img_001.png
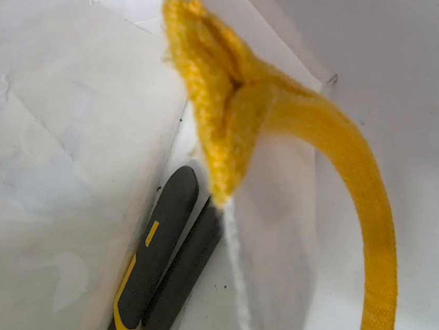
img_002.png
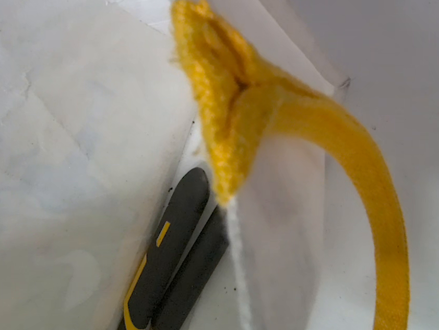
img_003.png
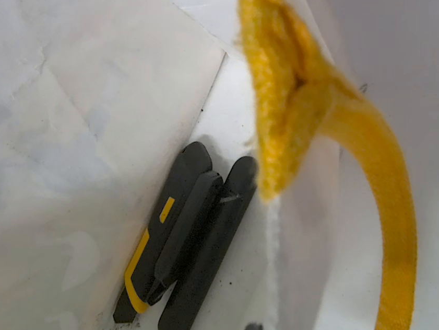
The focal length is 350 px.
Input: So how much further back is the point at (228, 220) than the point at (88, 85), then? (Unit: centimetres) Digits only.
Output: 4.4
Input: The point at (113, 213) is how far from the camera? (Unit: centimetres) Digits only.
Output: 28.6
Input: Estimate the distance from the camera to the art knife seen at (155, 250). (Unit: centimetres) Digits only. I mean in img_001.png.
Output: 29.7
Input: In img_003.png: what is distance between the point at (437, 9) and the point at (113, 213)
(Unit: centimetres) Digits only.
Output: 31.3
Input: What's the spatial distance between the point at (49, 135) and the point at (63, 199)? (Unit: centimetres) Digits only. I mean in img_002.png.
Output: 4.5
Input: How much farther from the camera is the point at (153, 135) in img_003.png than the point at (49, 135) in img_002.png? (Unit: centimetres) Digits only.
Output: 4.9
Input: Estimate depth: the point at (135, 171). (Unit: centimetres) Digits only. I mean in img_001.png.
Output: 29.1
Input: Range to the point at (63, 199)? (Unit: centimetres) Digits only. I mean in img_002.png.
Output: 25.9
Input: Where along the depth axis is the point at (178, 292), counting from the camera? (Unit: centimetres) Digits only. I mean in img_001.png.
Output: 29.0
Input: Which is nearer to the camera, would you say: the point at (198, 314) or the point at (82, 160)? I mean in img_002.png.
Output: point at (82, 160)
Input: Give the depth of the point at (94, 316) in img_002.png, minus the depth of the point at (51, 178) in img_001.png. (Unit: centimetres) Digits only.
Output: 5.1
